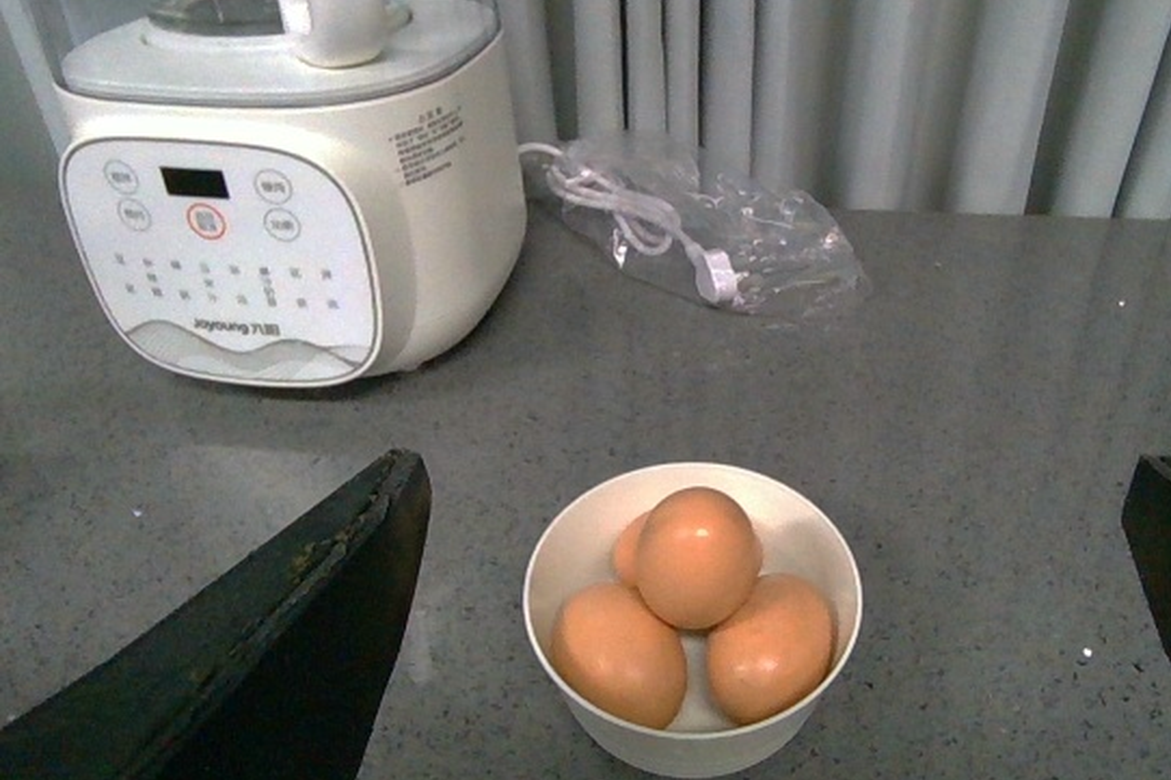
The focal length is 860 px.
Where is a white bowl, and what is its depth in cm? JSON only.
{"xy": [683, 748], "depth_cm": 26.3}
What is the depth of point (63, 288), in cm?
55.7
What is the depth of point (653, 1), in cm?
60.1
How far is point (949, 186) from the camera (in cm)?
69.9
